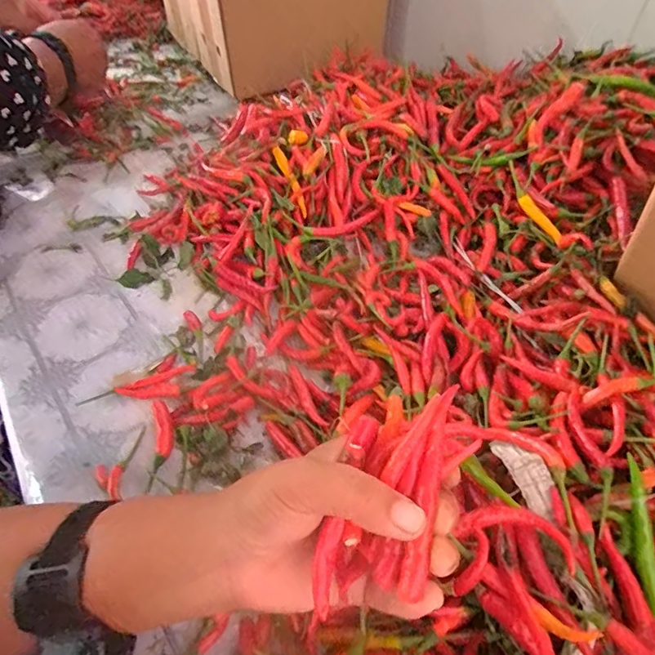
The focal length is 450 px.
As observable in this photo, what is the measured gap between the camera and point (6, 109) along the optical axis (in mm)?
377

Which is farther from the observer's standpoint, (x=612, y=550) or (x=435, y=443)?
(x=612, y=550)

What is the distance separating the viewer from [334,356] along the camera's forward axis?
391 millimetres

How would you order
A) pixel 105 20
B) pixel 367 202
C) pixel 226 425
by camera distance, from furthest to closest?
pixel 105 20 → pixel 367 202 → pixel 226 425

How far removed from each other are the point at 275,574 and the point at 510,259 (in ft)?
1.114

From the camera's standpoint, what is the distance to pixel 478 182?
1.542 feet

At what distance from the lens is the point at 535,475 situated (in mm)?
264

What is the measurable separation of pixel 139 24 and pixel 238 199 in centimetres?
64.5

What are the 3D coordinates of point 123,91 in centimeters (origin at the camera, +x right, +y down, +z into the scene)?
(-31.4, -36.3, 70.1)

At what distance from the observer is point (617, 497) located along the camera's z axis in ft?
0.826

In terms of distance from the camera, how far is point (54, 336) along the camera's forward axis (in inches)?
16.06

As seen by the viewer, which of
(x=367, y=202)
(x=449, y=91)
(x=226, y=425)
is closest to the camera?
(x=226, y=425)

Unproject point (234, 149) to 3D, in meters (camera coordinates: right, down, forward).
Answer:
(-0.106, -0.204, 0.520)

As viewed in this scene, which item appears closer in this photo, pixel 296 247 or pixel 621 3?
pixel 296 247

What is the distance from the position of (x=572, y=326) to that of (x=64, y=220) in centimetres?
52.3

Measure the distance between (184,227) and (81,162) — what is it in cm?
21.8

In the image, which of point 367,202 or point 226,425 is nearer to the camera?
point 226,425

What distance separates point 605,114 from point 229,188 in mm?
372

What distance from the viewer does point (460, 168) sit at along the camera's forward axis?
487mm

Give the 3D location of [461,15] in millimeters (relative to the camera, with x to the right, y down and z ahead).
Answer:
(203, -473, 690)

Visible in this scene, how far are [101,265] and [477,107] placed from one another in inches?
17.42

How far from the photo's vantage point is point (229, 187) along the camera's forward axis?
48.8cm

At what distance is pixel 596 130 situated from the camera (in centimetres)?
42.3
